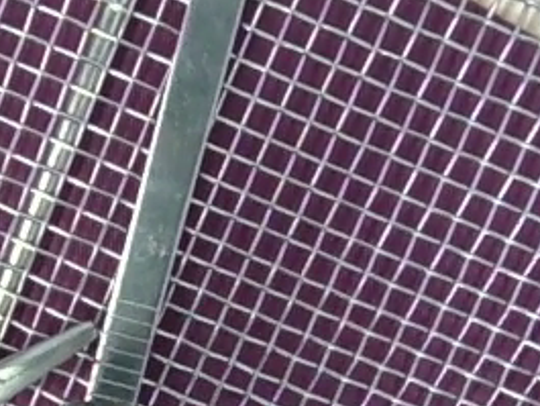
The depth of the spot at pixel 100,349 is 16 centimetres.
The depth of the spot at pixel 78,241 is 16 centimetres.
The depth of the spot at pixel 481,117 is 17 centimetres.
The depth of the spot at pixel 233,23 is 16 centimetres.
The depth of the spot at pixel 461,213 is 17 centimetres.
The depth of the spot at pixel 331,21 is 16 centimetres.
